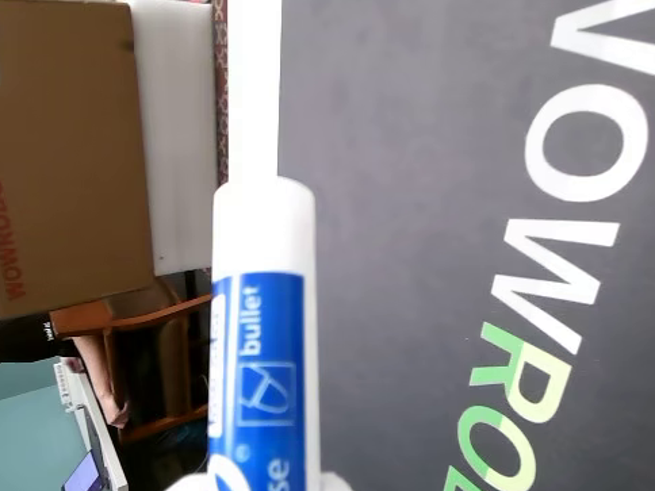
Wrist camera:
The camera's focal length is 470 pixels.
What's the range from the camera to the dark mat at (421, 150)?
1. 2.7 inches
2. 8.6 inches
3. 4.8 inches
2. 8.6 inches

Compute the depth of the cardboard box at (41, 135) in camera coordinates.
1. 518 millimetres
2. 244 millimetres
1. 518 millimetres

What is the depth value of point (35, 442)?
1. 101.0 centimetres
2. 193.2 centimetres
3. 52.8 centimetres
2. 193.2 centimetres

